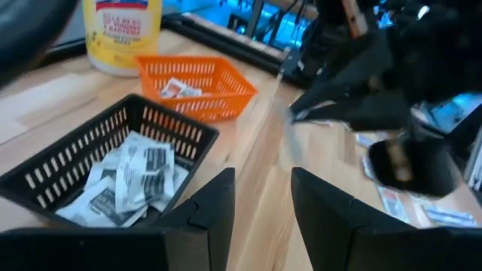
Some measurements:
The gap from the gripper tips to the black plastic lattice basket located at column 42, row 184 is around 8 inches.
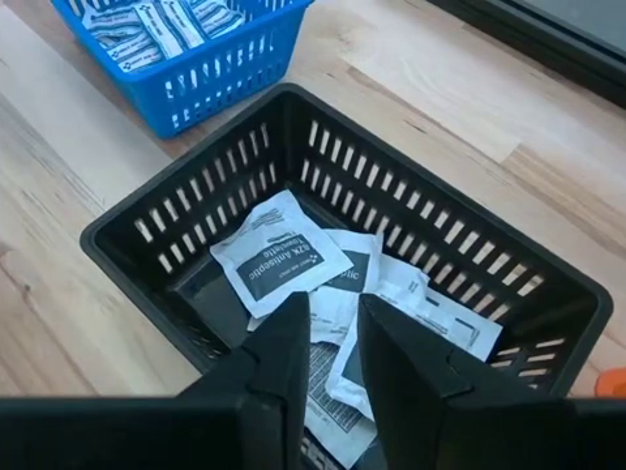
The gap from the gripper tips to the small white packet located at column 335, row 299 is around 3 inches.
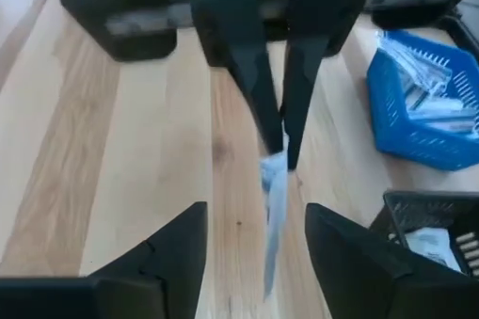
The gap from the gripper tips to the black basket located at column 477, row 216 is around 9 inches.
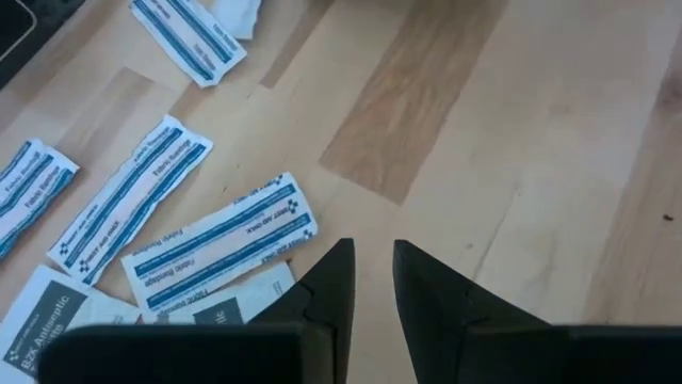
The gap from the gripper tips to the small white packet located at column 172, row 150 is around 5 inches.
